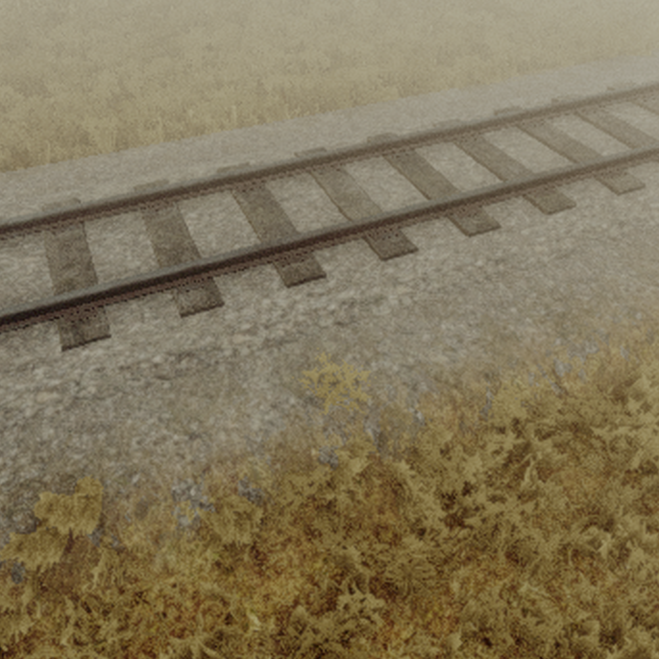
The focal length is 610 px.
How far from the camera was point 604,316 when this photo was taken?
6.26 metres

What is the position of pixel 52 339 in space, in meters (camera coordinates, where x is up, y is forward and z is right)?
(-0.06, 5.62, -2.55)

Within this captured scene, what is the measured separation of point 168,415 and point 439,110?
6694 mm

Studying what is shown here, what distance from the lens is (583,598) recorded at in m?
4.73

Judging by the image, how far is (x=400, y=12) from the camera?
44.0 ft

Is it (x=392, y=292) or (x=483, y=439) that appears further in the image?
(x=392, y=292)

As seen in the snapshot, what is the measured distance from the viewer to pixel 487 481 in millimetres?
5486

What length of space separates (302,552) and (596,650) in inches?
83.2

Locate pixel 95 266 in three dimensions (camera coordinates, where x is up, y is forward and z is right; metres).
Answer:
(0.69, 6.38, -2.47)

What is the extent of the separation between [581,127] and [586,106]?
58 centimetres

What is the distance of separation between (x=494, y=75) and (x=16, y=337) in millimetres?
8966

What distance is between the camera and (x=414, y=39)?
12.4m

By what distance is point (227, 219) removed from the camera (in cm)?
700

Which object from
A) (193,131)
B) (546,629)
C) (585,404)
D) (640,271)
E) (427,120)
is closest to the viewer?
(546,629)

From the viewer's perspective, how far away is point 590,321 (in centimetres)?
620

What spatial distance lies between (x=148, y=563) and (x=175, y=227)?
3.53 m

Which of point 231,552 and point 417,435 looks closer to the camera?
point 231,552

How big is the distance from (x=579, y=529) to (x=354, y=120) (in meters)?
6.62

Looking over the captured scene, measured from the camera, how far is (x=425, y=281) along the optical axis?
6375mm

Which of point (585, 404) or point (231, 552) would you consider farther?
point (585, 404)

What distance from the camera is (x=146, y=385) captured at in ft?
17.9

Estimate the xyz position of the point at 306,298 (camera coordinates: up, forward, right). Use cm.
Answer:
(33, 609, -23)

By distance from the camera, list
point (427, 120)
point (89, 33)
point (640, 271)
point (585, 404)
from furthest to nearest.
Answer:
point (89, 33) > point (427, 120) > point (640, 271) > point (585, 404)
